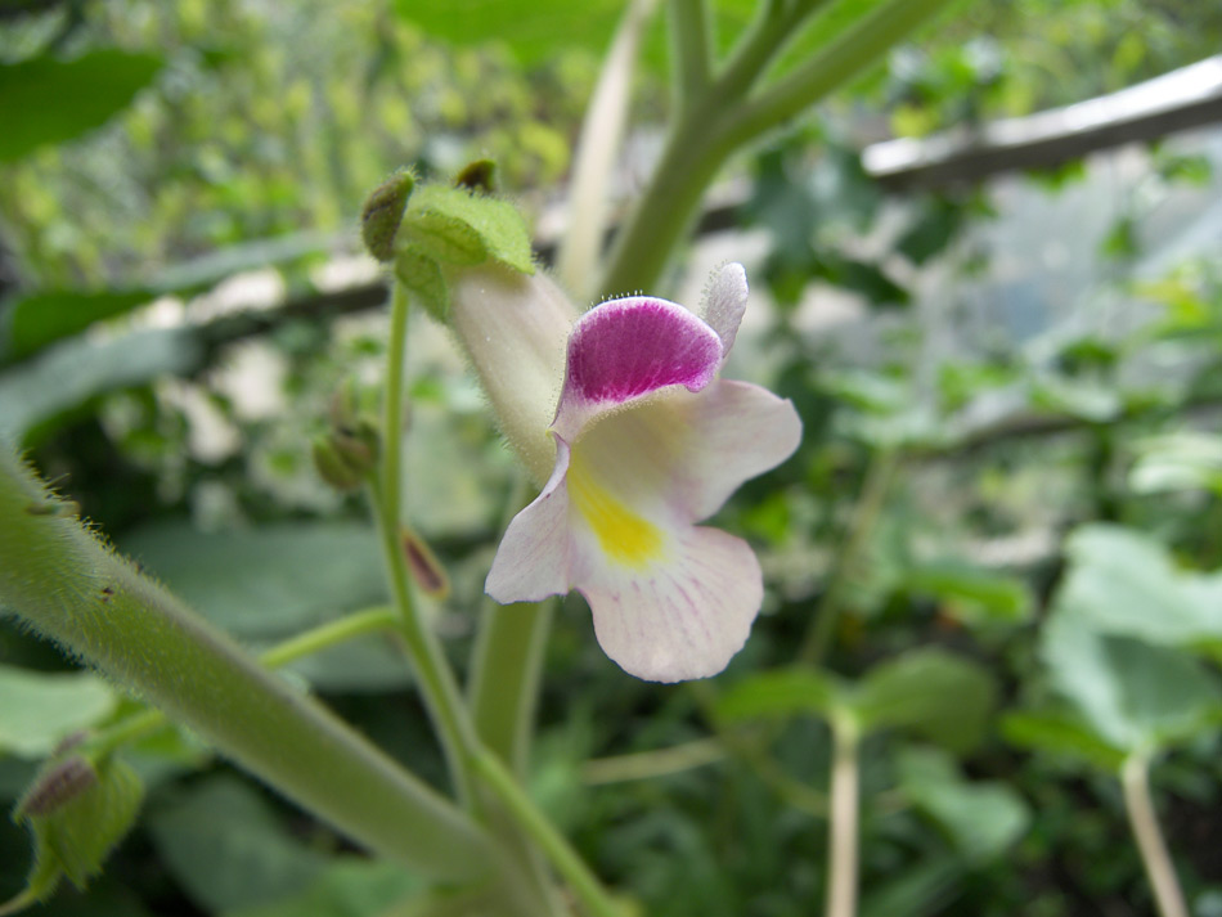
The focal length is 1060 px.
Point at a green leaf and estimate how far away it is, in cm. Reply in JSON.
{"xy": [929, 697], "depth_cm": 30.8}
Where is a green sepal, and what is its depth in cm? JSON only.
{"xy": [77, 821], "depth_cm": 11.1}
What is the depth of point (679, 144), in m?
0.14
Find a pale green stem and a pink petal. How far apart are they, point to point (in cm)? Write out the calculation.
Pale green stem: at (400, 579), depth ≈ 13.2 cm
Pink petal: at (678, 607), depth ≈ 9.8 cm
Offset in the image plane ≈ 3.2 cm
Depth offset = 13.2 - 9.8 = 3.4 cm
Distance = √(offset in the image plane² + depth offset²) = √(3.2² + 3.4²) = 4.7 cm
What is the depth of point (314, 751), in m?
0.11
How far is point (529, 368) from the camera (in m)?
0.10
